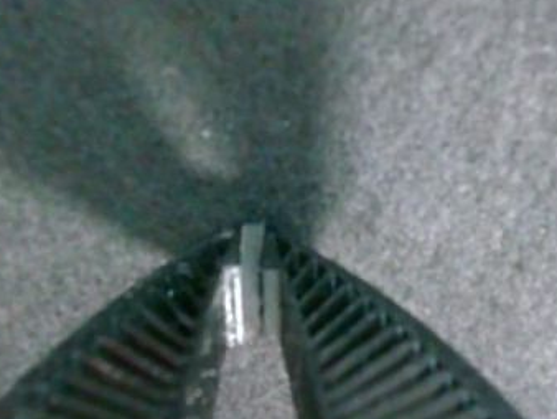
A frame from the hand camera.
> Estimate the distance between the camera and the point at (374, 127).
14 centimetres
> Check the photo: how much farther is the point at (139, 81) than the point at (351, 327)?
3 centimetres
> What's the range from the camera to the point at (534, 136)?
14 centimetres
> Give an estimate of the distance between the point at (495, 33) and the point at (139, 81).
6 centimetres
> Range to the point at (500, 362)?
16 centimetres
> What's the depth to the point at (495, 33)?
13 centimetres
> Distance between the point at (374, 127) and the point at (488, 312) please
5 centimetres
